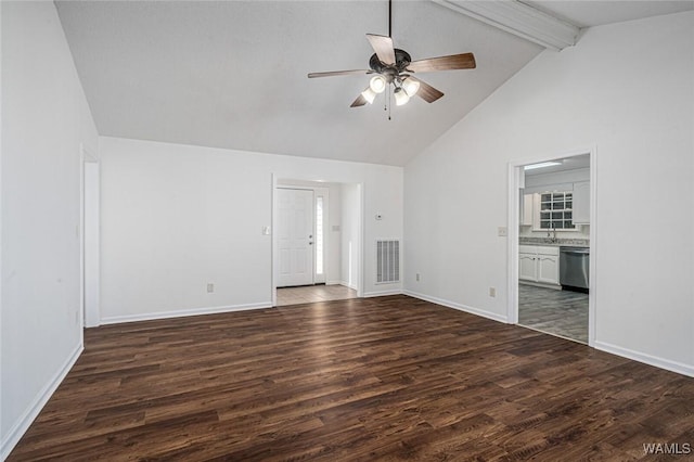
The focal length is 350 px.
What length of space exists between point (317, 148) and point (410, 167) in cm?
180

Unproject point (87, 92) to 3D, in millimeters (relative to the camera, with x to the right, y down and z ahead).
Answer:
(-2692, -1433, 3660)

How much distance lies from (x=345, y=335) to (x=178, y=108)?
3.22 m

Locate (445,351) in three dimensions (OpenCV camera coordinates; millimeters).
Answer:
(953, 1174, 3428)

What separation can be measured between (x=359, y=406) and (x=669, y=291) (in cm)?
285

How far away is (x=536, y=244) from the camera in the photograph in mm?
7523

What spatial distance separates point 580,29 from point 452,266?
319cm

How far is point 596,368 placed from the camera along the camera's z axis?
304cm

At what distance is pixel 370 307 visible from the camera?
5324 millimetres

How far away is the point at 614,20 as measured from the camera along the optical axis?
332 cm

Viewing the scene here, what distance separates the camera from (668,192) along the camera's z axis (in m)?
3.04

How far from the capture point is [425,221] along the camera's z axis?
5832 millimetres

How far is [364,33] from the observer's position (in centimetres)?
337

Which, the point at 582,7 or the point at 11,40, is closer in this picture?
the point at 11,40

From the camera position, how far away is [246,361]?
3180 millimetres

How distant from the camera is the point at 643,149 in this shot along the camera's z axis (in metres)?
3.19

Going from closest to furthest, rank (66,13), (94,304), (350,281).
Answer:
(66,13), (94,304), (350,281)

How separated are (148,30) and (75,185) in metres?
1.50

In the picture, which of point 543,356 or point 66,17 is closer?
point 66,17

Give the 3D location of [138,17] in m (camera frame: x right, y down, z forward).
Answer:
(-1.71, -1.75, 2.90)

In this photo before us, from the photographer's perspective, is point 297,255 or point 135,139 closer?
point 135,139

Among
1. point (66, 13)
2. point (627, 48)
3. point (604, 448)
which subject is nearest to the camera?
point (604, 448)

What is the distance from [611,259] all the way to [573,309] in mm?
2125
